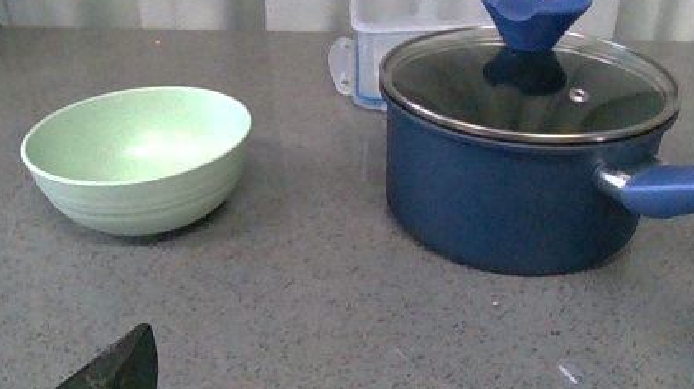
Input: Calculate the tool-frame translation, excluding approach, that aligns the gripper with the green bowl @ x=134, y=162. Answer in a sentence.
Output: It's 16.5 cm to the left and 13.7 cm down in the gripper's frame.
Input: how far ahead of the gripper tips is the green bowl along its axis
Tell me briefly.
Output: 32.7 cm in the pointing direction.
